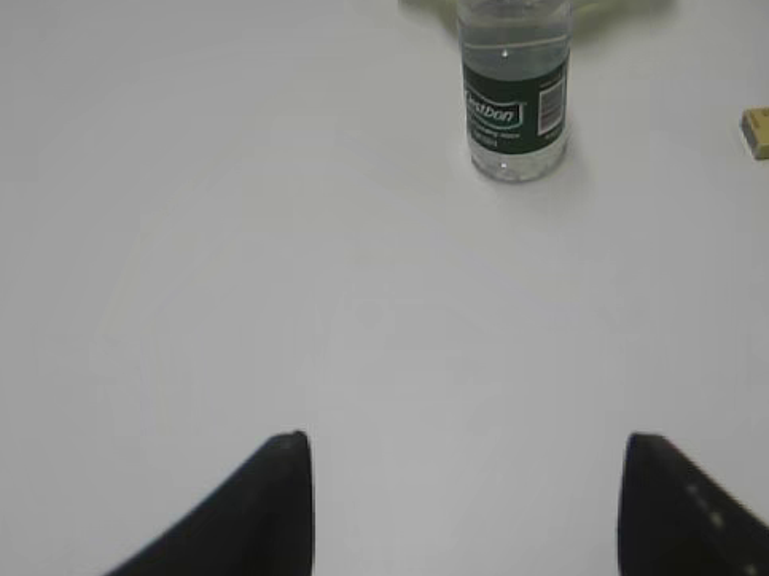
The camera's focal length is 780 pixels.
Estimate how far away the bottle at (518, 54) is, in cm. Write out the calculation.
Actual size ≈ 5.4 cm
Edge pixels: (462, 54), (567, 54)
Size in the image = 567 - 462 = 105 px
Distance = focal length · actual size / size in the image = 780 · 5.4 / 105 = 40.1 cm
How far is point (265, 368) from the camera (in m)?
0.398
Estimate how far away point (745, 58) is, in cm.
51.7
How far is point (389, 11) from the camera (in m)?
0.579
